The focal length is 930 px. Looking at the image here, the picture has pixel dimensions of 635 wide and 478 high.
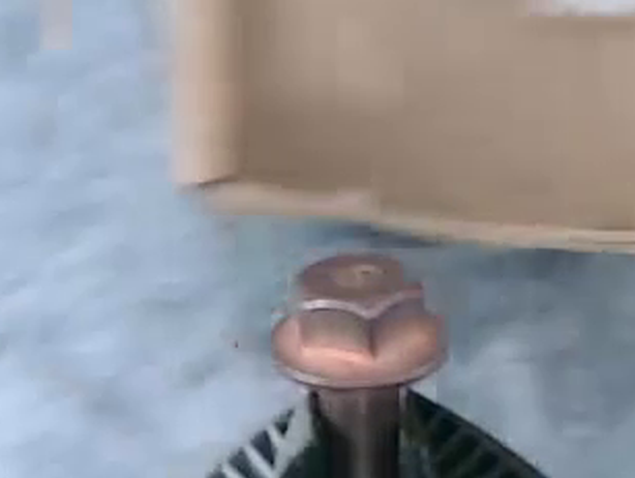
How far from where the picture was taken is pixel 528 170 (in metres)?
0.190

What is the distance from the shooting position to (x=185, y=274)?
0.194m

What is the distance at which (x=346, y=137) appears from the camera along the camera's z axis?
0.638 ft

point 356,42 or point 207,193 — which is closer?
point 207,193

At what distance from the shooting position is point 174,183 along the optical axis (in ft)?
0.648

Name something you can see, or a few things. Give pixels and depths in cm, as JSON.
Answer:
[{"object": "copper bolt", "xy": [358, 334], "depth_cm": 10.9}, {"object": "cardboard box", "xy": [398, 48], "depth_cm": 19.7}]

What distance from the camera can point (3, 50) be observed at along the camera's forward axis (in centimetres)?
20.5

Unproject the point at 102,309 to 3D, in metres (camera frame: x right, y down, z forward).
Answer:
(-0.043, 0.014, 0.195)

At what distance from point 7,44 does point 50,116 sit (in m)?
0.018

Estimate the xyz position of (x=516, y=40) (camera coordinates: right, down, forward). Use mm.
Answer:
(41, -41, 195)

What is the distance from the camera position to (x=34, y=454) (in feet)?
0.633

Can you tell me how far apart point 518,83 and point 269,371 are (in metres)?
0.079

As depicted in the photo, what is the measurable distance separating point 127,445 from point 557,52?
0.119 metres

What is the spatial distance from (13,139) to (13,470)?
0.067m

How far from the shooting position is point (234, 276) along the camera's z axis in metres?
0.194

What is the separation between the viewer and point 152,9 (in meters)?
0.203

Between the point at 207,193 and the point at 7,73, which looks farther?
the point at 7,73
